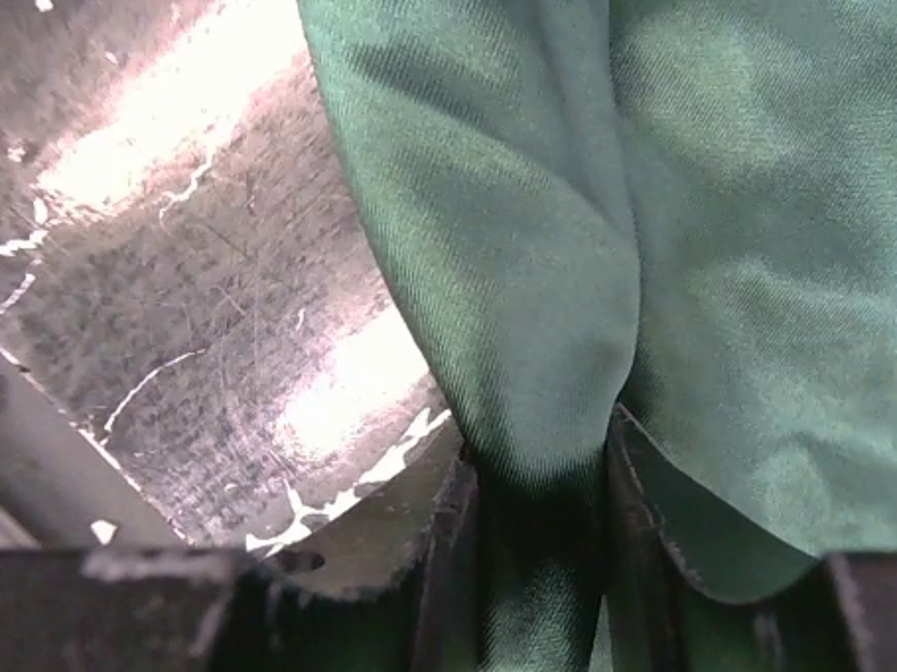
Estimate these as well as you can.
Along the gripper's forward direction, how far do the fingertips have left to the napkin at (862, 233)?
Around 2.3 centimetres.
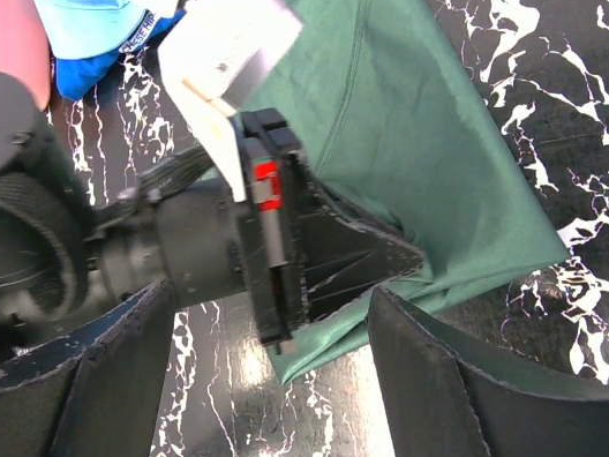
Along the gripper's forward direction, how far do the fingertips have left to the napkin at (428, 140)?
Around 16.1 centimetres.
